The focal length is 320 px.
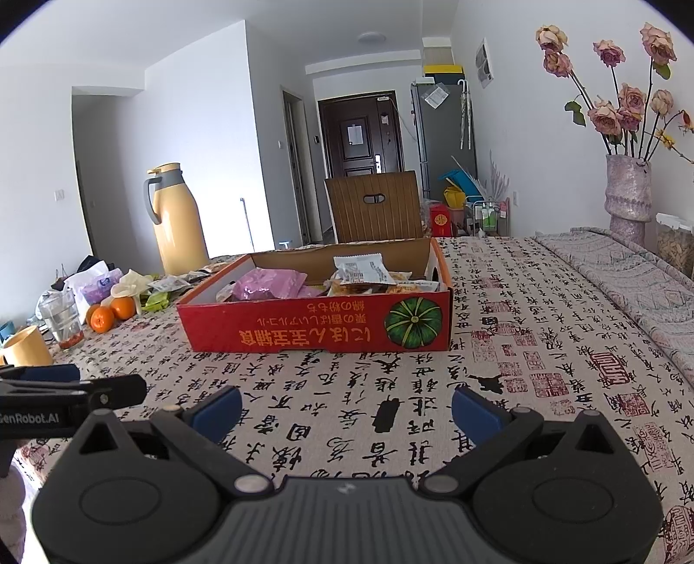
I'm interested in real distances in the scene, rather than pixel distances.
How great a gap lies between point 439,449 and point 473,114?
3.11m

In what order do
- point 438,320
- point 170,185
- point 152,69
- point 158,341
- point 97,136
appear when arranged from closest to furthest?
1. point 438,320
2. point 158,341
3. point 170,185
4. point 152,69
5. point 97,136

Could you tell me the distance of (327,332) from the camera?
341 millimetres

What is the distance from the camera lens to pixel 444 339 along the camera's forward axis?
32.3cm

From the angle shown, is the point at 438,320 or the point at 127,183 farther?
the point at 127,183

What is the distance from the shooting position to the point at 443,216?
1.94 metres

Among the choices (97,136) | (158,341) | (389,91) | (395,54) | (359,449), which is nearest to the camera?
(359,449)

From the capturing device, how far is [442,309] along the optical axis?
0.31 metres

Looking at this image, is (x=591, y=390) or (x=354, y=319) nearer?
(x=591, y=390)

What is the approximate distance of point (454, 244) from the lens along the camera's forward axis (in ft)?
2.34

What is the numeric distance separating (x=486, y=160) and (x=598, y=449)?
9.226 feet

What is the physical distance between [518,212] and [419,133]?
5.067 ft

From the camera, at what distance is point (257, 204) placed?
9.227ft

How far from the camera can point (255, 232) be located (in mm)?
2943

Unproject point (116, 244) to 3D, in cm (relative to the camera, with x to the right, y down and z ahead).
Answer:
(-291.4, -87.5, 323.1)

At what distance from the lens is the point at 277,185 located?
303.4 cm

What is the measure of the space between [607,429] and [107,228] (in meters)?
4.53

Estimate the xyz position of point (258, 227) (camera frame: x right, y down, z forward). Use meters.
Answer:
(-0.850, -0.812, 2.916)

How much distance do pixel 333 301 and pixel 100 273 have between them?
26.04 inches

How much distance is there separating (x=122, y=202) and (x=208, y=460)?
4172 millimetres

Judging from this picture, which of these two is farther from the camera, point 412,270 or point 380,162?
point 380,162

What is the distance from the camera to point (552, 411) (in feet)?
0.73

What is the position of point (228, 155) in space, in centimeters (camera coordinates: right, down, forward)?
(-112.7, -148.1, 263.2)
